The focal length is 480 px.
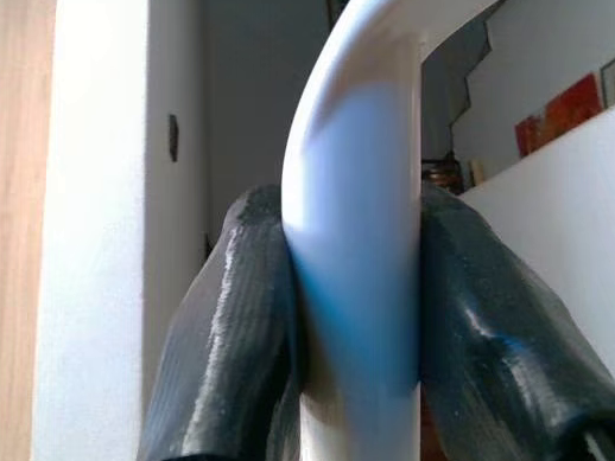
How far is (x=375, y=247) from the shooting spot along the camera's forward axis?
0.223 ft

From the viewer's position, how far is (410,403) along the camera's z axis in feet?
0.257

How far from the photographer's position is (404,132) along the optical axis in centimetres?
6.5

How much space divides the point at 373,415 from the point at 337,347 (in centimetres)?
1.4

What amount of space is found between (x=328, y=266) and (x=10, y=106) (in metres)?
1.201

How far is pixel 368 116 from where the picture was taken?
0.063 metres

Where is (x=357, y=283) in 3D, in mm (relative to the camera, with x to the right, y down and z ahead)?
(7, 8, 69)

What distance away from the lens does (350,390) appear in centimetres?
7.5

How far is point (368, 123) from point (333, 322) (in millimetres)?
29

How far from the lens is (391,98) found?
0.063 m

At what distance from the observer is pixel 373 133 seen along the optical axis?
0.210ft

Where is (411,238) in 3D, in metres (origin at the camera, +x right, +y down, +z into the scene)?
(0.015, 0.001, 0.070)

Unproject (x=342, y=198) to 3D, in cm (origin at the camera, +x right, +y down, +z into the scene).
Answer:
(0.5, -0.5, 6.6)

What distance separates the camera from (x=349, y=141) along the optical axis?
0.064 meters

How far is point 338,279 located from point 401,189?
1.6 cm

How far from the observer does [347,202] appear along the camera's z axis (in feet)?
0.217
